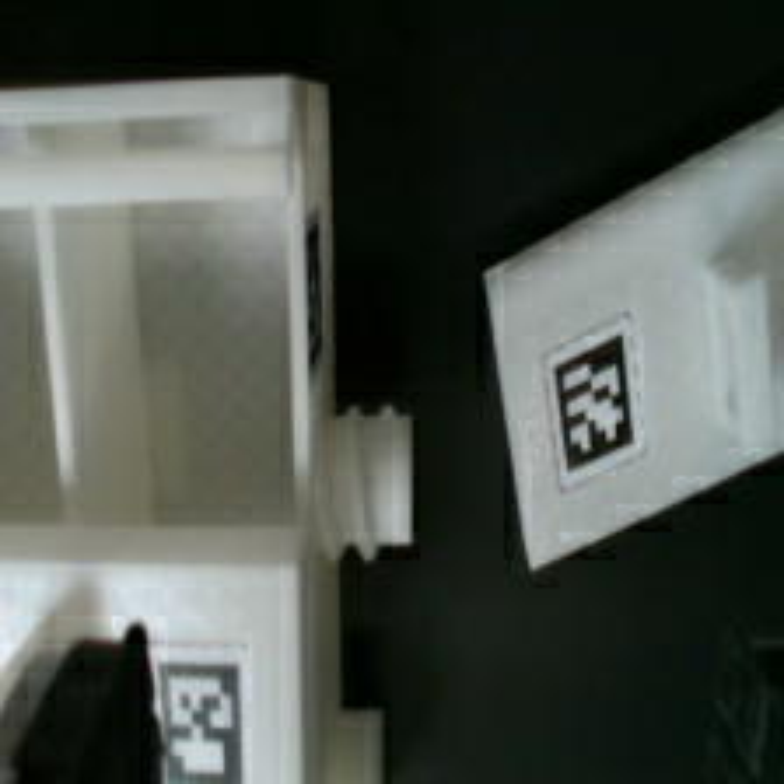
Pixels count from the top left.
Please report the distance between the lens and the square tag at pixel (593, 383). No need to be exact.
Approximately 0.17 metres

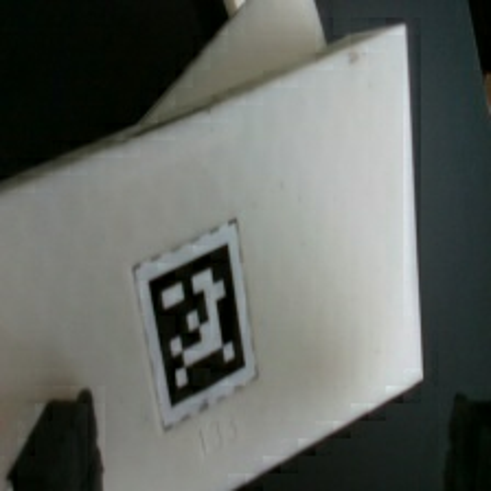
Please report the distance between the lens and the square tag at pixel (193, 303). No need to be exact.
Approximately 0.08 metres

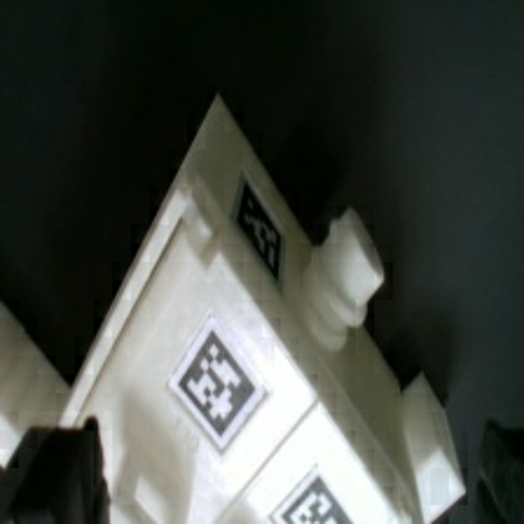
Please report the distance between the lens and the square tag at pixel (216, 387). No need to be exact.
Approximately 0.13 metres

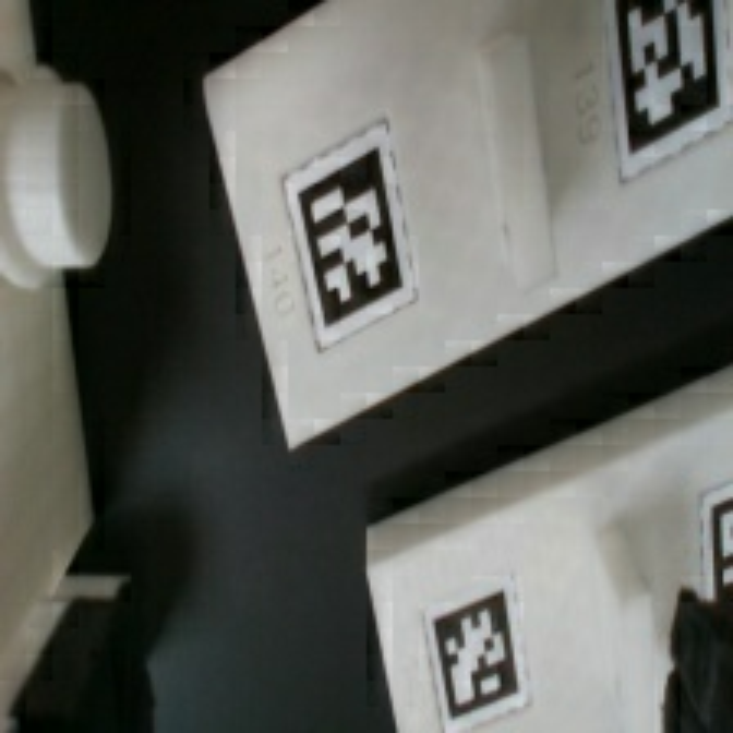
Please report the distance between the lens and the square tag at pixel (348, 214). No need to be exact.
Approximately 0.12 metres

